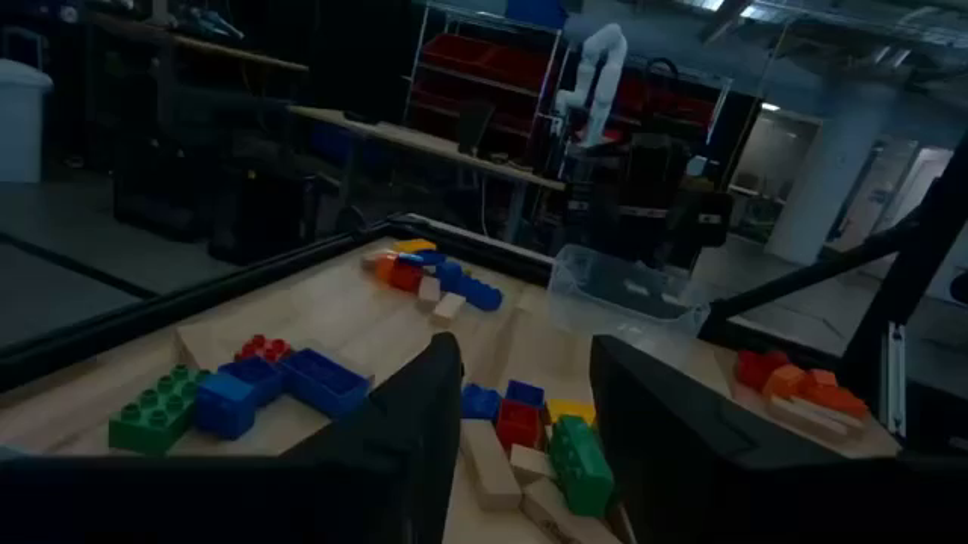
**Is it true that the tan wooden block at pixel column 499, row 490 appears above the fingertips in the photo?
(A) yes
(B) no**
(B)

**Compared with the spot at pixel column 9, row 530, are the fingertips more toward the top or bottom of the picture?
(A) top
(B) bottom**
(A)

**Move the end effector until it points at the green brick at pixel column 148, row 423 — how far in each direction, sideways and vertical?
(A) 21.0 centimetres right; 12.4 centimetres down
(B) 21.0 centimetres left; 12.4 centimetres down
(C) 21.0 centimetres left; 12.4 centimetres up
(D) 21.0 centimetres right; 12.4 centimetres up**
(B)

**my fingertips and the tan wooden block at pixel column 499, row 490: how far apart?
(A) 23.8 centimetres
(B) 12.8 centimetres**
(A)

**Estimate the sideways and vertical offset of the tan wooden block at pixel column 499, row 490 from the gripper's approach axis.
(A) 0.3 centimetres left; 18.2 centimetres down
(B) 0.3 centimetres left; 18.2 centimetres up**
(A)

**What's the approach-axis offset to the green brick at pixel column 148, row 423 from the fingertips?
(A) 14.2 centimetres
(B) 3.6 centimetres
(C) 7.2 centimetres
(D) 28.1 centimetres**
(A)

